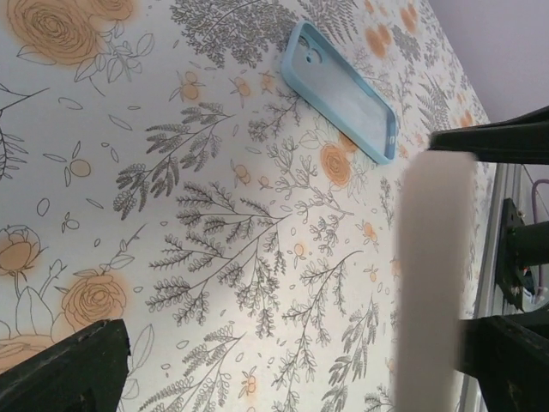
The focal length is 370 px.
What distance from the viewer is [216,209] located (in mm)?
231

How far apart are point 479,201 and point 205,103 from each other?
1.549ft

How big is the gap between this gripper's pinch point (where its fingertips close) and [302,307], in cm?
16.5

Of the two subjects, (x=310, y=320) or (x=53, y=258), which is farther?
(x=310, y=320)

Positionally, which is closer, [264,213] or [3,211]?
[3,211]

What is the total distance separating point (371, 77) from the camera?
415 mm

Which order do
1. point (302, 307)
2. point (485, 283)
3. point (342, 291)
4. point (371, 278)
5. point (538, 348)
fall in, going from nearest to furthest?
point (538, 348)
point (302, 307)
point (342, 291)
point (371, 278)
point (485, 283)

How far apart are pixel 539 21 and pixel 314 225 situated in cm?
64.2

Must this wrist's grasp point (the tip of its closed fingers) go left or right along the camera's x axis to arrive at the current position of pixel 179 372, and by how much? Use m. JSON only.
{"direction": "left", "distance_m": 0.054}

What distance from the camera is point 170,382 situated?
18.6 centimetres

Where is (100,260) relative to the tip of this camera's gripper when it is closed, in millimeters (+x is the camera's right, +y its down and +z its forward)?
(-89, -8, 85)

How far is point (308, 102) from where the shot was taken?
1.059 ft

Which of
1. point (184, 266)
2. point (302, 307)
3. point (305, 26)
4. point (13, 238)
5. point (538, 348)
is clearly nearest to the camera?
point (538, 348)

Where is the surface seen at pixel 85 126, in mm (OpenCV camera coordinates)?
(-96, -40, 192)

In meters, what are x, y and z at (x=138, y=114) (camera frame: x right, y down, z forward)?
(-0.077, -0.052, 0.213)

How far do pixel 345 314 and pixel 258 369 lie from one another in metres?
0.09

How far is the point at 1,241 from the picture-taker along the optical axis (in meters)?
0.16

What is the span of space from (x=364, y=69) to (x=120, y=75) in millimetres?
283

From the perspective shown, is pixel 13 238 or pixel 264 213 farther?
pixel 264 213

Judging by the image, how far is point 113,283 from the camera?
181 mm

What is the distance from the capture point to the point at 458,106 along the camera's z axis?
601 mm

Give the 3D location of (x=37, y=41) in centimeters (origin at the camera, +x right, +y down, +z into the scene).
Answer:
(-11.7, -8.1, 18.7)

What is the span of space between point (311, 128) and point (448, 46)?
493 millimetres

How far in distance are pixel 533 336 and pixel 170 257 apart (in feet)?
0.56

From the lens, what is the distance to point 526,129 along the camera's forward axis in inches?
4.41

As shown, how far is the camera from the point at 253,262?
0.784 ft

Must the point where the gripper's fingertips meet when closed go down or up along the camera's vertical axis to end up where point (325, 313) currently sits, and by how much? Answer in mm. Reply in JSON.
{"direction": "down", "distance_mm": 44}
